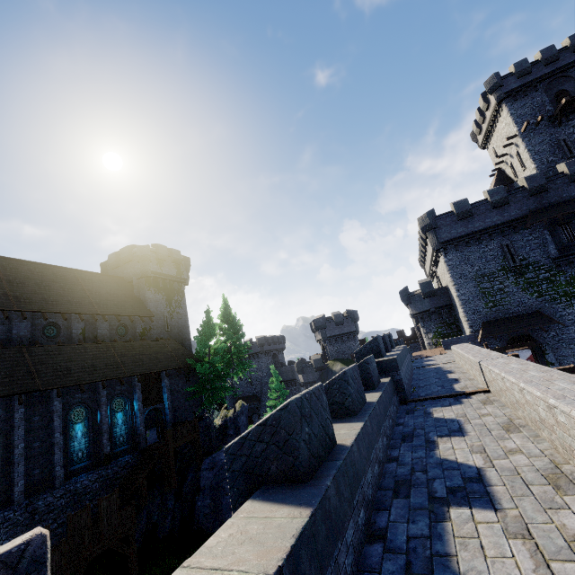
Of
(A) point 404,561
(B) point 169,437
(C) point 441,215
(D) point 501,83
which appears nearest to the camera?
(A) point 404,561

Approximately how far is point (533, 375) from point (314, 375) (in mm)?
38571

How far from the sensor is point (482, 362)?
976cm

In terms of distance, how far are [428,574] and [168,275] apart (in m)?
35.9

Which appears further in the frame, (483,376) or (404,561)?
(483,376)

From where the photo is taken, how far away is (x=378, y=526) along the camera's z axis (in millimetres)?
4109

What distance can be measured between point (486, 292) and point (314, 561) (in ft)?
101

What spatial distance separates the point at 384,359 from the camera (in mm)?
11398

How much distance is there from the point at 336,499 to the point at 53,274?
1250 inches

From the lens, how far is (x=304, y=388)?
46781 millimetres

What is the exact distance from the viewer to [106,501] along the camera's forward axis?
53.8 feet

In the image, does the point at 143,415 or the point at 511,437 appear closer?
the point at 511,437

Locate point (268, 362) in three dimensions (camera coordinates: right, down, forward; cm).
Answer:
(-392, 1523, 5838)

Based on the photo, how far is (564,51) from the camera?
103 feet

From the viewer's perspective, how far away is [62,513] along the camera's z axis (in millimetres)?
17234

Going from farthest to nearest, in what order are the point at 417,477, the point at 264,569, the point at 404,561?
the point at 417,477, the point at 404,561, the point at 264,569

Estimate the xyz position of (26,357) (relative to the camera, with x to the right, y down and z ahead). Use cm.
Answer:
(-1740, 464, 1917)

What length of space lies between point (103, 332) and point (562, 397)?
3034cm

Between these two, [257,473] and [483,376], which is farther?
[483,376]

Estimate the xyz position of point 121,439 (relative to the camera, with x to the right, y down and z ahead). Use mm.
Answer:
(-12829, 11786, 22250)

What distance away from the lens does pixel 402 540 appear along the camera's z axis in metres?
3.72

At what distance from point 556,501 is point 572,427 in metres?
1.03

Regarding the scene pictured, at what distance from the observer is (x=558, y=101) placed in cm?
3162
